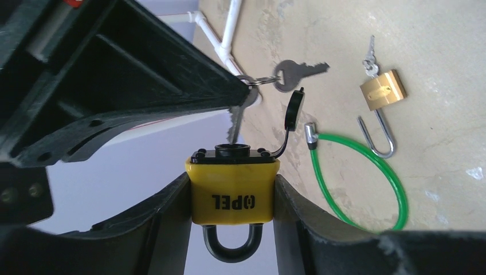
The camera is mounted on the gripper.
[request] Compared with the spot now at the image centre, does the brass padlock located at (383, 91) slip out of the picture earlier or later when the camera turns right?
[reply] later
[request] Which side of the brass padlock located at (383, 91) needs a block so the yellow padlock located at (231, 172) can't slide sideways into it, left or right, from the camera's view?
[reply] left
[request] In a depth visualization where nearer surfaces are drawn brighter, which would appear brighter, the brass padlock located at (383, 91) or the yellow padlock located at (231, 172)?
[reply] the yellow padlock
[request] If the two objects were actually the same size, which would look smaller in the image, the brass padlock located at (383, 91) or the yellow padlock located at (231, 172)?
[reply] the brass padlock
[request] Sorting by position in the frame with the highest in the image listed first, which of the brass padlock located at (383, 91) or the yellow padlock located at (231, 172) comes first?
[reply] the brass padlock
